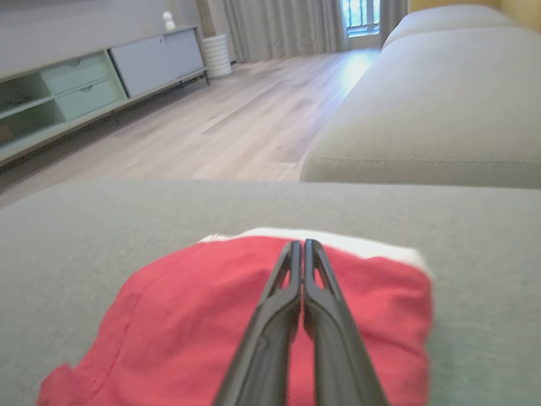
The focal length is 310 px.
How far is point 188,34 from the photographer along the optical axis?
106.20 inches

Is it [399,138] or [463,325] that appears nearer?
[463,325]

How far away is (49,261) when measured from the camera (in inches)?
11.99

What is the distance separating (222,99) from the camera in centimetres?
245.1

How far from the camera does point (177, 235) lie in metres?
0.29

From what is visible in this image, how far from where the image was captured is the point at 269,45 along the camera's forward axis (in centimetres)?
362.5

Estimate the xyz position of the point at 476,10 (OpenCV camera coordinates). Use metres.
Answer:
(1.065, -1.003, 1.534)

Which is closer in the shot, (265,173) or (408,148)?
(408,148)

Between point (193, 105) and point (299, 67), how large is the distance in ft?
3.87

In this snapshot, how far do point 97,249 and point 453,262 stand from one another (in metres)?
0.31

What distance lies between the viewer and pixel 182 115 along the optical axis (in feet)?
7.44

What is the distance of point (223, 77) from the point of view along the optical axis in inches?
128.15

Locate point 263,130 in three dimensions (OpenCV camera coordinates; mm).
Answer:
(-36, -378, 1660)

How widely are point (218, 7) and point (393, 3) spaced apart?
5.783 ft

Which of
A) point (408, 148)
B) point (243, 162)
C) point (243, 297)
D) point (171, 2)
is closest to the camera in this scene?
point (243, 297)

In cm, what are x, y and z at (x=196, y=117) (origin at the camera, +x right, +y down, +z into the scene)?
(-48.8, -56.9, 214.3)

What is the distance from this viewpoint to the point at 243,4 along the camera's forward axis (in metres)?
3.50

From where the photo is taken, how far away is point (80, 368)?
0.512ft

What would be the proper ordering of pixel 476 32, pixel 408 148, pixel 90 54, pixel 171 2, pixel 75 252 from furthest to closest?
pixel 171 2
pixel 90 54
pixel 476 32
pixel 408 148
pixel 75 252

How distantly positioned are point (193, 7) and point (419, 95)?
10.762 ft

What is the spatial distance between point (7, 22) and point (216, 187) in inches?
91.42

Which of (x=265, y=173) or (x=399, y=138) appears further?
(x=265, y=173)

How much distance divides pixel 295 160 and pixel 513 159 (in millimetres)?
933
